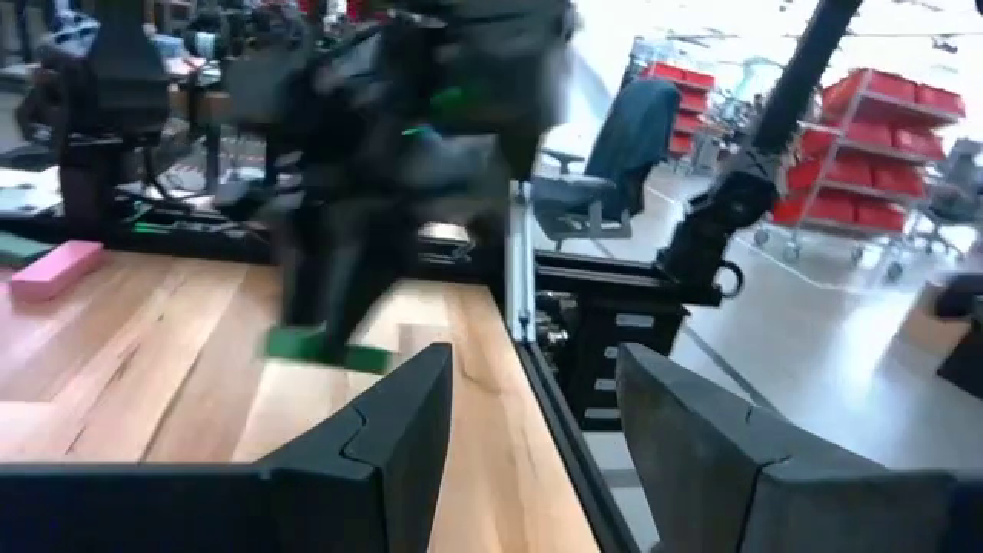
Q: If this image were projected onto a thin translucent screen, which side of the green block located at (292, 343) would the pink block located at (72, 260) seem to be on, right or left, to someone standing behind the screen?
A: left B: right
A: B: right
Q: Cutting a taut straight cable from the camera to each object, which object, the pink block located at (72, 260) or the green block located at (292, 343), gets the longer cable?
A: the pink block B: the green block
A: A: the pink block
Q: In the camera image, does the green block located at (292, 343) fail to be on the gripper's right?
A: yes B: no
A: A: yes
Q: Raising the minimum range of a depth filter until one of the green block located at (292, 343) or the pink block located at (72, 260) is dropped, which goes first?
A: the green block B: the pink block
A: A: the green block
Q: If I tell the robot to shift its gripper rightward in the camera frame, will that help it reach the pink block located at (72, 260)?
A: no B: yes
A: A: no
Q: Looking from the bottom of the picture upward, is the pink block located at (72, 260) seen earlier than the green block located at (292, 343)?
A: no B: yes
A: A: no
